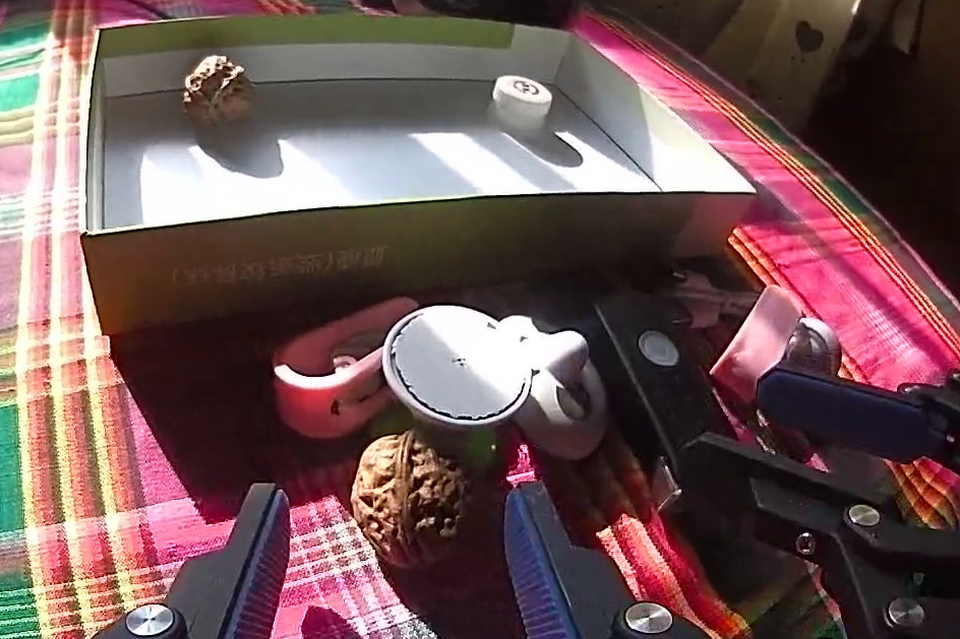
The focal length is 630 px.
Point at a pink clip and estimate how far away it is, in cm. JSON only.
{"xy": [323, 379], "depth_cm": 14.1}
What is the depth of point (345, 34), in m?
0.262
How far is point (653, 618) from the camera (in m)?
0.075
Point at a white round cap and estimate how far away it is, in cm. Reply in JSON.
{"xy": [522, 104], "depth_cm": 26.3}
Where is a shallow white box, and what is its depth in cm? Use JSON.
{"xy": [396, 249], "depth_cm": 17.4}
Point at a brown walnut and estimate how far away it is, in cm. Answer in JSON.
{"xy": [411, 502], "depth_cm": 12.3}
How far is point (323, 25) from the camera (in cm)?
25.6
